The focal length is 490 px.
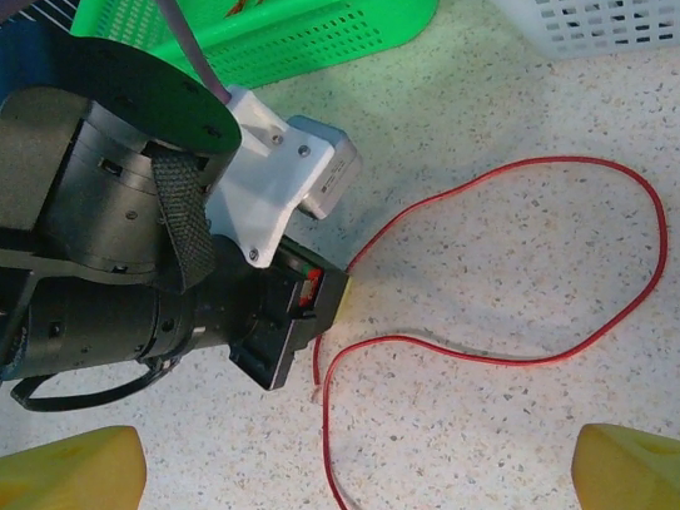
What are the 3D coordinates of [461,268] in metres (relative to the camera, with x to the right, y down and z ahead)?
(0.074, 0.008, 0.298)

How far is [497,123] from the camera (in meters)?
0.318

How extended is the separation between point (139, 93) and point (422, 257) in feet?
0.676

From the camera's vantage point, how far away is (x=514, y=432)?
25.1 centimetres

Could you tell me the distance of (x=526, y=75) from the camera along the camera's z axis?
0.319 metres

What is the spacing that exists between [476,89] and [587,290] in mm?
158

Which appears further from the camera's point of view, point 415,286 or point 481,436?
point 415,286

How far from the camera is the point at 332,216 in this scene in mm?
364

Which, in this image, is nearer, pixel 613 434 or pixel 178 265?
pixel 613 434

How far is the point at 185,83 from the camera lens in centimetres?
17.4

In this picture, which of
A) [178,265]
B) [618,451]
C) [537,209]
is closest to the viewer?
[618,451]

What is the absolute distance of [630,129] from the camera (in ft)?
0.897

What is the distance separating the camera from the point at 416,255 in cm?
31.7

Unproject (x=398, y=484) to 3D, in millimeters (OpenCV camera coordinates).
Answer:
(33, 130, 273)

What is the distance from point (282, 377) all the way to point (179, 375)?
0.175 metres

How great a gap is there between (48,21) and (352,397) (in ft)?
2.322

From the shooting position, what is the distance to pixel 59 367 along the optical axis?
0.176 m
